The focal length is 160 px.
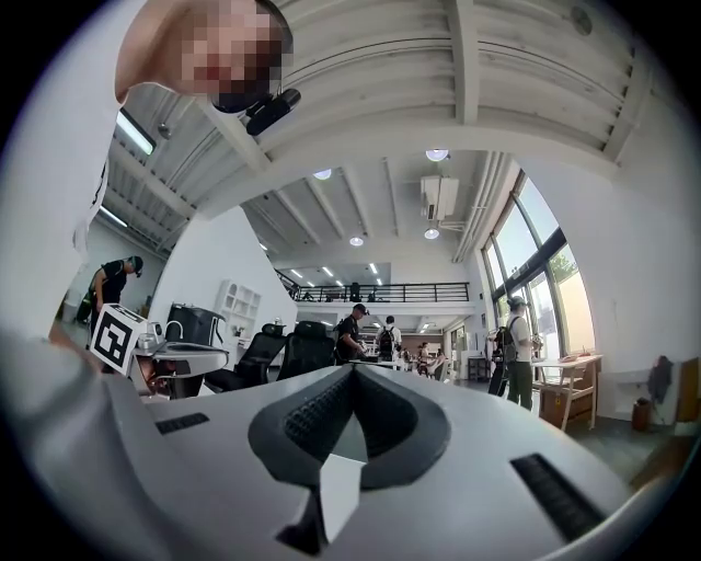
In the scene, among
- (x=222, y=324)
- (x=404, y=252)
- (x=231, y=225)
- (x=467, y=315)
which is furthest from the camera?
(x=404, y=252)

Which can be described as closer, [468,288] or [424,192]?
[424,192]

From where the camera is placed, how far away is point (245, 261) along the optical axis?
3838 mm

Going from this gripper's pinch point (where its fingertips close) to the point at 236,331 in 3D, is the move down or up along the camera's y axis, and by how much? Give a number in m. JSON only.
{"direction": "down", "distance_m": 1.119}

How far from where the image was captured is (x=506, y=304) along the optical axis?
12.517 ft

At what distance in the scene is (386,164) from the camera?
4.744 m

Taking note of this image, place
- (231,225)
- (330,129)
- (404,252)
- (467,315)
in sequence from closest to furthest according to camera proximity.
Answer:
(330,129), (231,225), (467,315), (404,252)

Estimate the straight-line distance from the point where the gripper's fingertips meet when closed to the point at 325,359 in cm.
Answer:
167.0

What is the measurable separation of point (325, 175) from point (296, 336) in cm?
433.4

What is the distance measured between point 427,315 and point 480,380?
3.029 metres

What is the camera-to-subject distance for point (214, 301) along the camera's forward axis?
2.873 metres

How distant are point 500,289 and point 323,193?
724.2 cm

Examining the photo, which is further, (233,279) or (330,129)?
(233,279)

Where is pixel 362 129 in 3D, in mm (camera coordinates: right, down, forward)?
(73, -1308, 1116)

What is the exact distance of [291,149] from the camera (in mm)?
1359

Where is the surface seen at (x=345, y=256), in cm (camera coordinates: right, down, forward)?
(-40.3, -129.3, 831.1)

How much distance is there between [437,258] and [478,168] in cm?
401.9

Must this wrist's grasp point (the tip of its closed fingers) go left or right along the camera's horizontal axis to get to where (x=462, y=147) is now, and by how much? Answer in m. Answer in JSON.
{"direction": "right", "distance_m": 0.917}

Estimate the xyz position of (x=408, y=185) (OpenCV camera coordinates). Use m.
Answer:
(1.948, -3.461, 5.261)

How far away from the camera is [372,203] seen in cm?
639.3

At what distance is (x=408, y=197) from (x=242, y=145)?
5.882m

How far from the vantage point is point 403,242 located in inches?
302.52

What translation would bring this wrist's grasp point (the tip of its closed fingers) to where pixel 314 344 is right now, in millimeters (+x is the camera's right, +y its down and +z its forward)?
(-407, 615, 1578)

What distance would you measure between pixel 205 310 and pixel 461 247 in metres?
7.721

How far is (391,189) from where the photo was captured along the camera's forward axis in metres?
5.434

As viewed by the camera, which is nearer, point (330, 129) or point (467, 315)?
point (330, 129)

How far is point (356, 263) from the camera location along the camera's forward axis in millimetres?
8023
